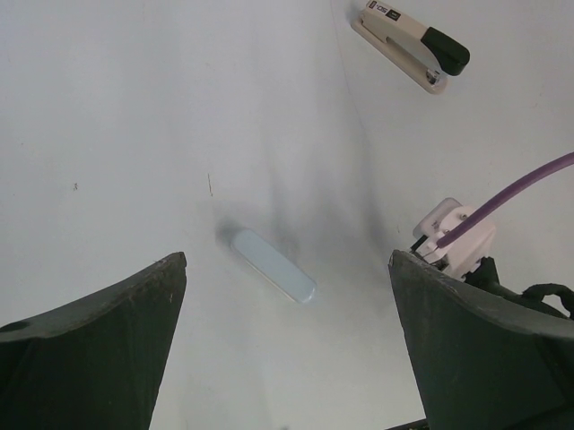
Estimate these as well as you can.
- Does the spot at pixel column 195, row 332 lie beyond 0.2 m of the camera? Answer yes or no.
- Yes.
